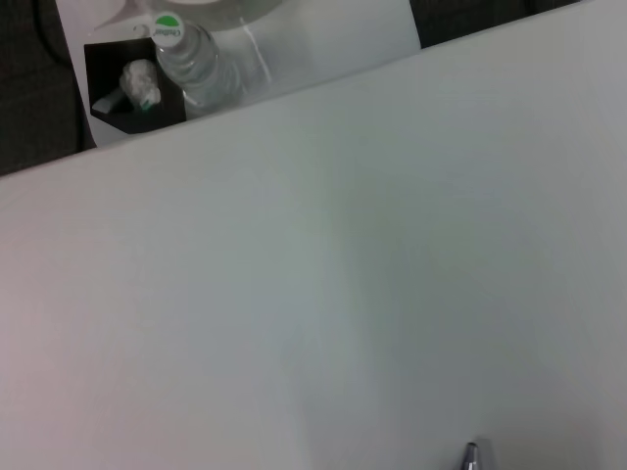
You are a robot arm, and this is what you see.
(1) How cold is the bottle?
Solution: I can't tell its temperature from a photo.
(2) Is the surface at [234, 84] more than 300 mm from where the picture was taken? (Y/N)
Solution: Y
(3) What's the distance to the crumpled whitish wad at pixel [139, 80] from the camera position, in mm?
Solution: I'd say 641 mm.
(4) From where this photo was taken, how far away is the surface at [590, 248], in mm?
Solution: It's 184 mm away.
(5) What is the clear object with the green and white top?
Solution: It's a clear plastic bottle.
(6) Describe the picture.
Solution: A large, plain pale surface fills most of the view, with a clear bottle and a black container holding a crumpled whitish item at the top left, and dark flooring behind.
